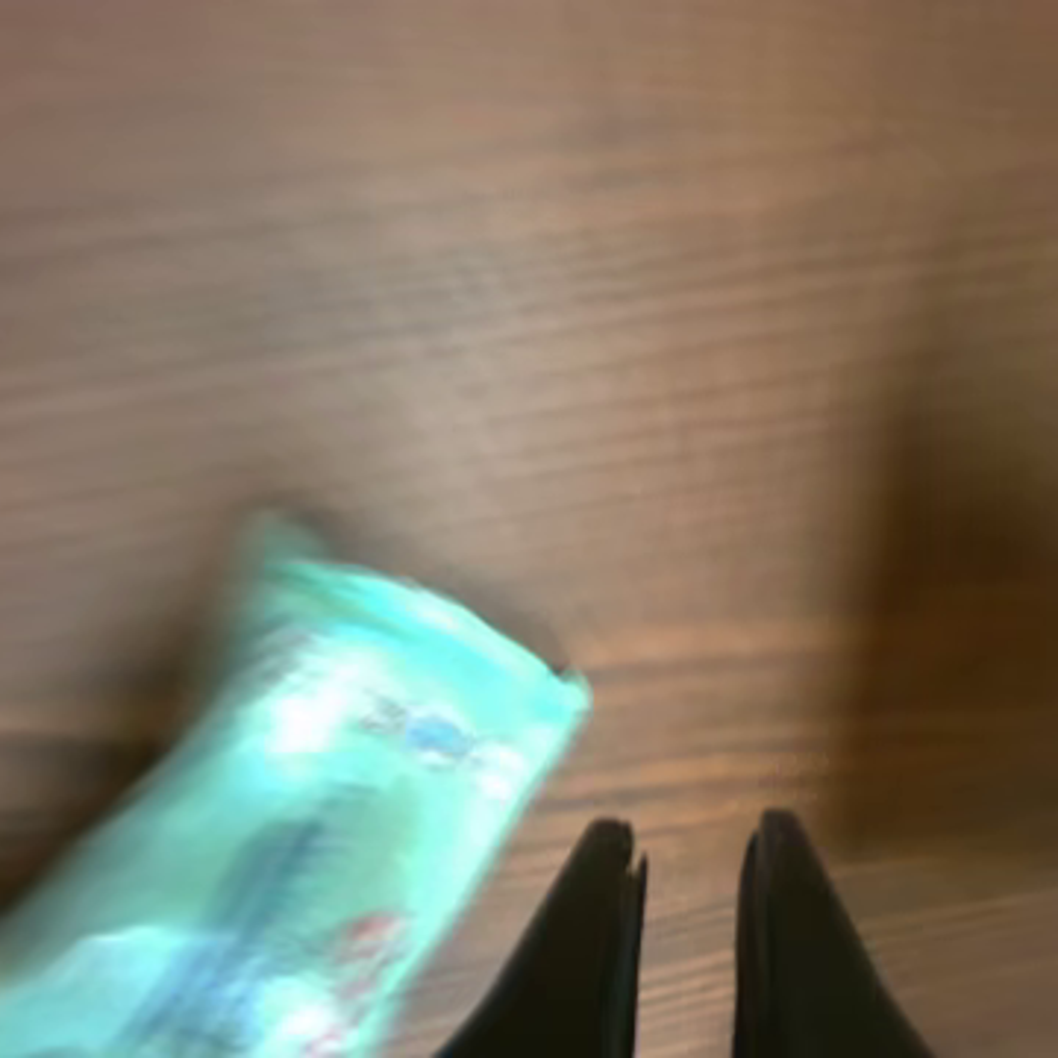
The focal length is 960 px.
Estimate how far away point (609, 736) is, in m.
0.22
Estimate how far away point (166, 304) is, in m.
0.19
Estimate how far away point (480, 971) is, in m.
0.21
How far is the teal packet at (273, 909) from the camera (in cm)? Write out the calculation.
Real size ≈ 6.2 cm
Edge pixels: (131, 799), (396, 1004)
Size in pixels = √((396 - 131)² + (1004 - 799)²) = 335 px
Depth = focal length × real size / size in pixels = 960 × 6.2 / 335 = 17.8 cm
